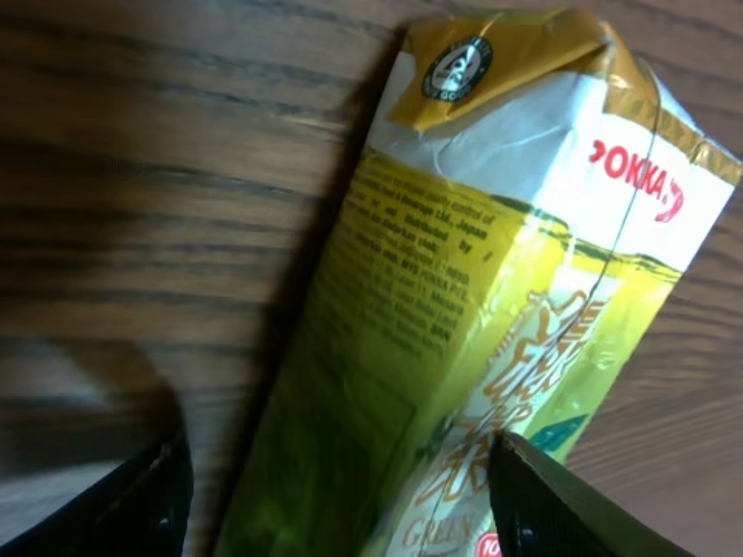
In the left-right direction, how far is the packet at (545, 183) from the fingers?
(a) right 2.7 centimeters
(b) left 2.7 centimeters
a
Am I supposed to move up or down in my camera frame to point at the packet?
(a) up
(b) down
a
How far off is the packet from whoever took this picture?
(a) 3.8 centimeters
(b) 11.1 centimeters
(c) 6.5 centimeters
c
